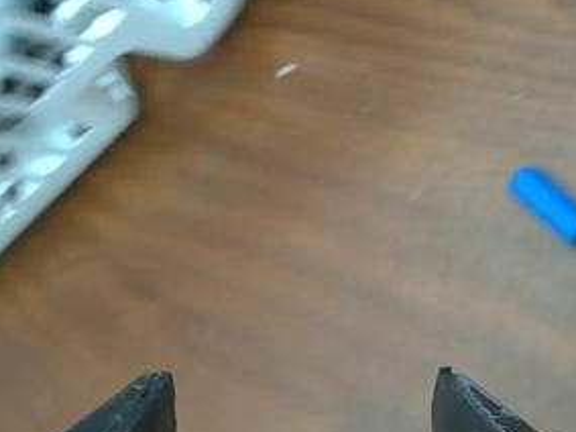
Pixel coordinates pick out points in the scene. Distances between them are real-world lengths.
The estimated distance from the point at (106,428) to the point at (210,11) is 0.259m.
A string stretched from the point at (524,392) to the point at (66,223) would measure 0.265m.
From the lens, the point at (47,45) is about 0.335m away.
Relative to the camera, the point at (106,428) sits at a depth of 0.110m.
